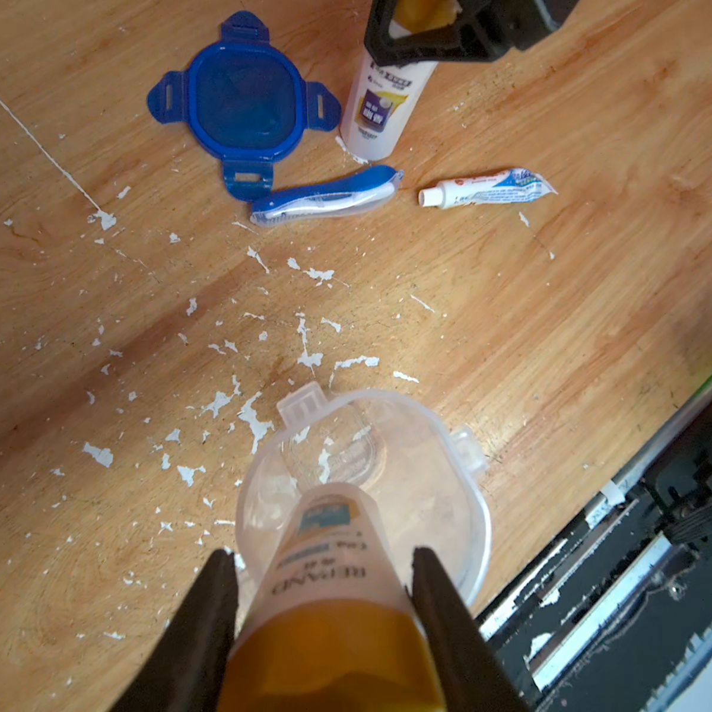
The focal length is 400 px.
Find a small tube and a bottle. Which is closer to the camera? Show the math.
Small tube: pixel (512, 186), depth ~ 28.9 cm
Bottle: pixel (385, 87), depth ~ 22.9 cm
Comparison: 22.9 < 28.9
Closer to the camera: bottle
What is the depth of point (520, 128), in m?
0.315
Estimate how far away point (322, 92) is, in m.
0.290
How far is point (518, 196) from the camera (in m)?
0.293
